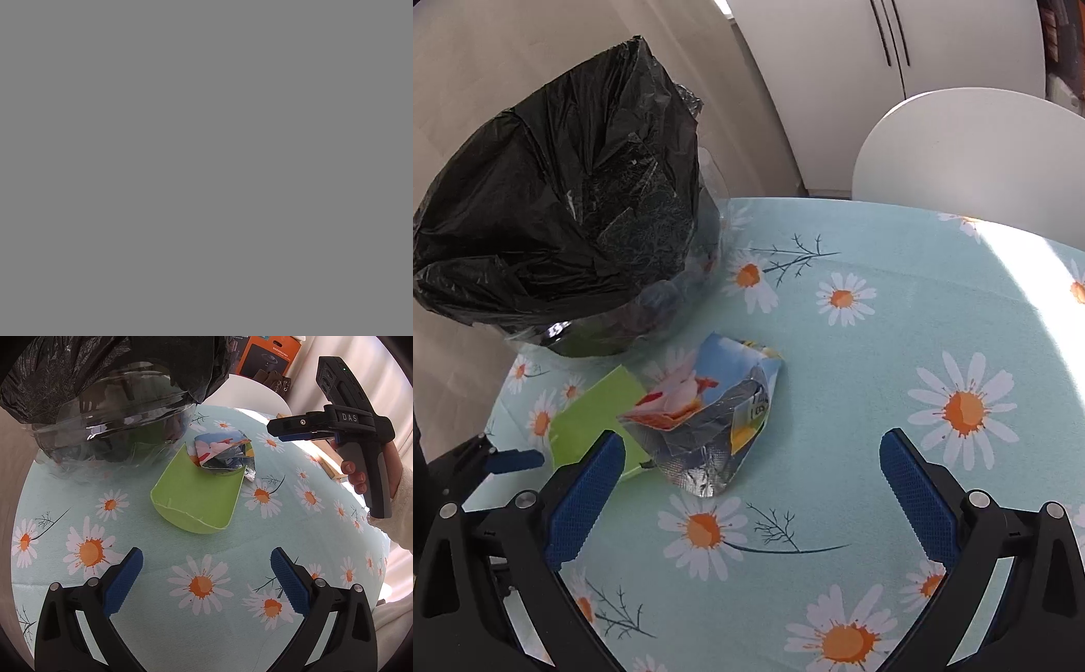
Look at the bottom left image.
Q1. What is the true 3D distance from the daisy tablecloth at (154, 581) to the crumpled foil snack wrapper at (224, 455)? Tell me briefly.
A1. Best guess: 5.9 inches.

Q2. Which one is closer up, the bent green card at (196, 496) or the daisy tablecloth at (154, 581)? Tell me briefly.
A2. The daisy tablecloth, it seems.

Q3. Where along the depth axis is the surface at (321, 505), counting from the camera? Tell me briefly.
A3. Maybe 8.8 inches.

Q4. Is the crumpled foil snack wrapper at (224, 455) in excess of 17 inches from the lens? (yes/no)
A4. No

